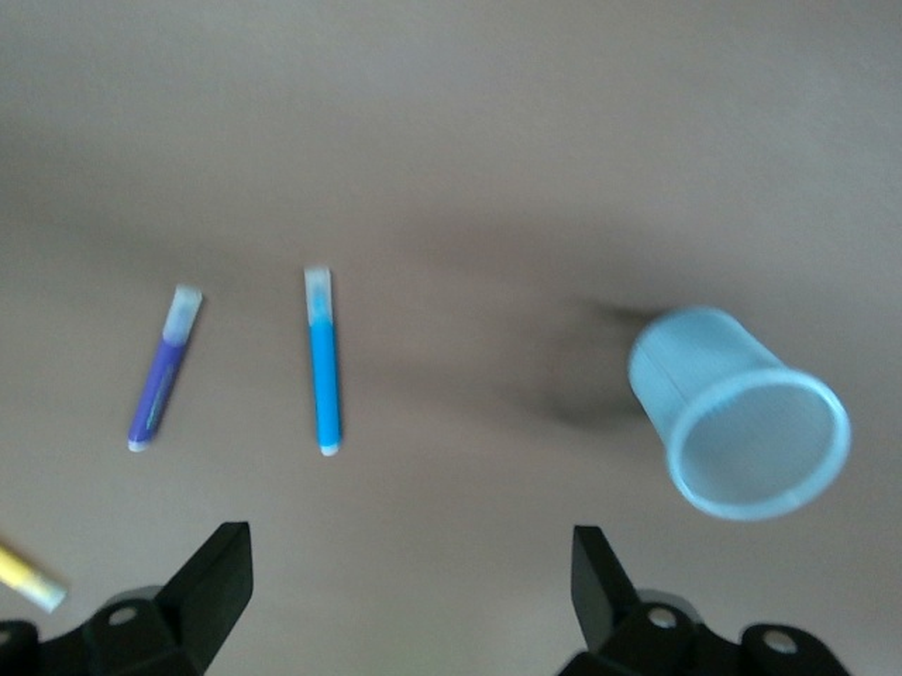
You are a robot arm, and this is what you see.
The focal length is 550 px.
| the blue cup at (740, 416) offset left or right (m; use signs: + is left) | -0.20 |
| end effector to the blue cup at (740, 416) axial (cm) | 19 |
